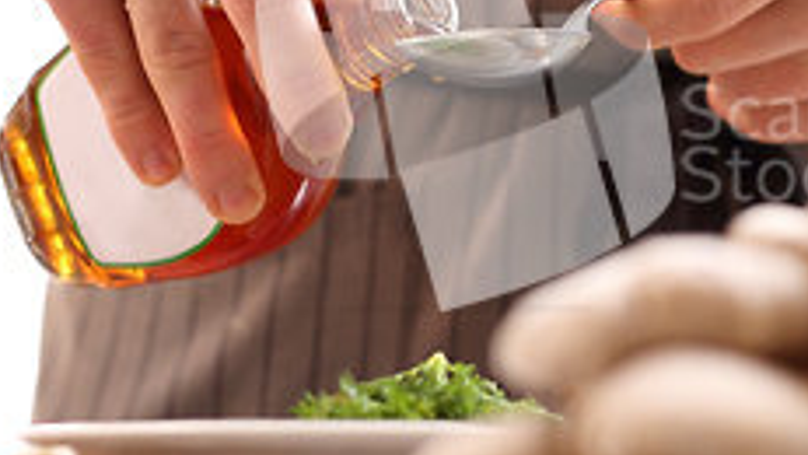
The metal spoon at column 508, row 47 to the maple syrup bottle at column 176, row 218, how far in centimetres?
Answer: 14.2
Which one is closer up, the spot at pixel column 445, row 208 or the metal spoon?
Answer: metal spoon
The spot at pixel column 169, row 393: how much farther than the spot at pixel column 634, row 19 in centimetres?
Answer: 26.4
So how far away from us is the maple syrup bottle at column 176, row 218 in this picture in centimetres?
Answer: 83.5
